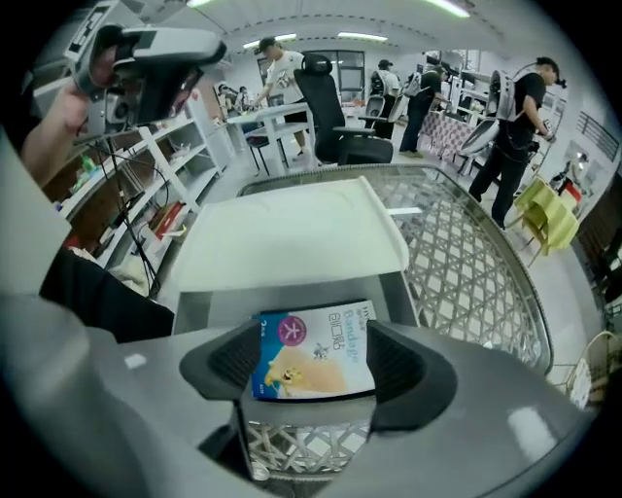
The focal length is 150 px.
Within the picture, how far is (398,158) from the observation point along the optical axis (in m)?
1.821

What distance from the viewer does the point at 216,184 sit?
1979 millimetres

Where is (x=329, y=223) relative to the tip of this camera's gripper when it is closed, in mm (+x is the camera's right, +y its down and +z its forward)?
(27, -79, 46)

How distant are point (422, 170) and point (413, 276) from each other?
14.21 inches

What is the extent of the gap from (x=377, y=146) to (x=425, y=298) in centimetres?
111.8

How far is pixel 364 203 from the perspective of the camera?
0.529ft

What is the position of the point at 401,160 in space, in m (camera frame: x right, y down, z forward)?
(1.342, -1.302, 1.771)

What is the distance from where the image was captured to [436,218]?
24.8 centimetres

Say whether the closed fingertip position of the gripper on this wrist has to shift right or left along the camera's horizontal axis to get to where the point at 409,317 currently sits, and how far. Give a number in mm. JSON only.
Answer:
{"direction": "right", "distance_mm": 96}

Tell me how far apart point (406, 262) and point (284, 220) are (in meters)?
0.131

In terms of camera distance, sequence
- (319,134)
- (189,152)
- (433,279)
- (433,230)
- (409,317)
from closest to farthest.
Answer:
(409,317) < (433,279) < (433,230) < (319,134) < (189,152)

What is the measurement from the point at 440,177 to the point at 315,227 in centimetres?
45.9

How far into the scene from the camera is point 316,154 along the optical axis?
0.967 m

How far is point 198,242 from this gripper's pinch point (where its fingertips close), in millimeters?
155

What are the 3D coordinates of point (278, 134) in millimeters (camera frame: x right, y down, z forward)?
(-306, -1063, 1157)

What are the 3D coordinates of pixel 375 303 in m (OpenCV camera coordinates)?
(0.079, 0.068, 0.164)

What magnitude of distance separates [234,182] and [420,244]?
2314 millimetres

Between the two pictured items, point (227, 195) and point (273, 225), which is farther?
point (227, 195)

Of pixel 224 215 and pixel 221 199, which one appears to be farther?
pixel 221 199

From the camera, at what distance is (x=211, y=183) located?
2050 mm

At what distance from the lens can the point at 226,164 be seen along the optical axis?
2.394 m

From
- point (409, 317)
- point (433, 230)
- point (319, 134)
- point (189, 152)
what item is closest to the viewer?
point (409, 317)

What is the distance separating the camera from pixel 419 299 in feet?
0.572

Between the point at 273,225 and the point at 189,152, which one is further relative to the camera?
the point at 189,152

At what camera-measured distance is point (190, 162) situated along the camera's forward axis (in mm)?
1828

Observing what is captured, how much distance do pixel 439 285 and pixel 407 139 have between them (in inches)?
102.04
